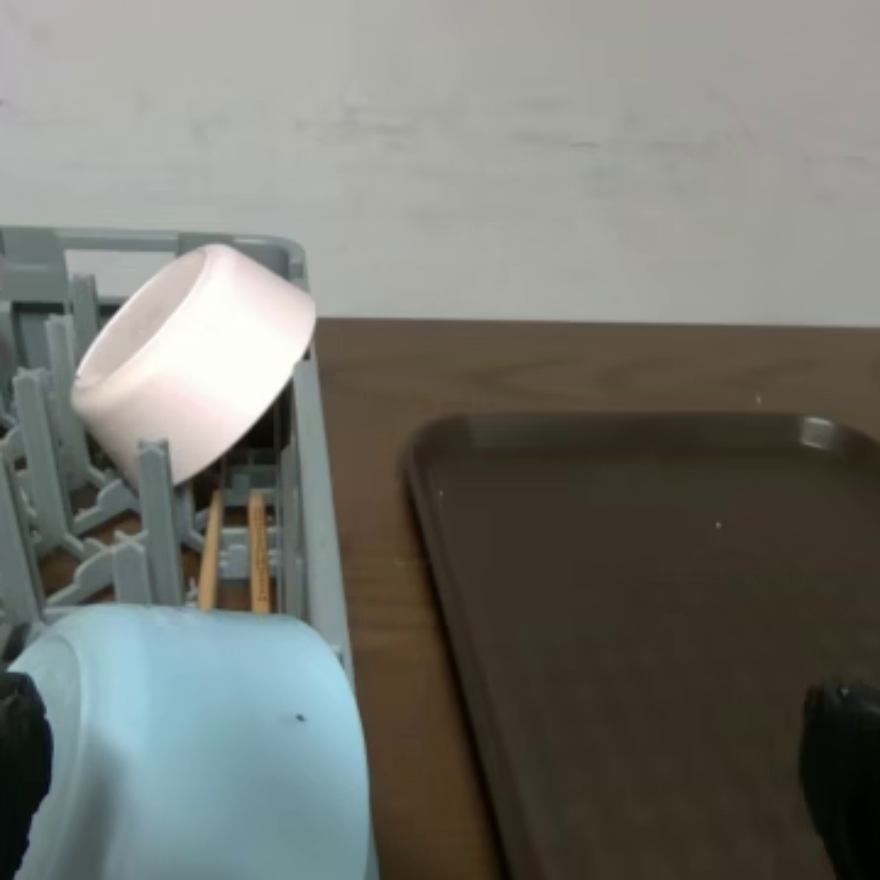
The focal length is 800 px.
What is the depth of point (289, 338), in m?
0.331
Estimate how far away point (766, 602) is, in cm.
36.9
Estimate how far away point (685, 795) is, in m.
0.277
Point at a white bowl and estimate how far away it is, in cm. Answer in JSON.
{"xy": [194, 355], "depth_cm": 31.2}
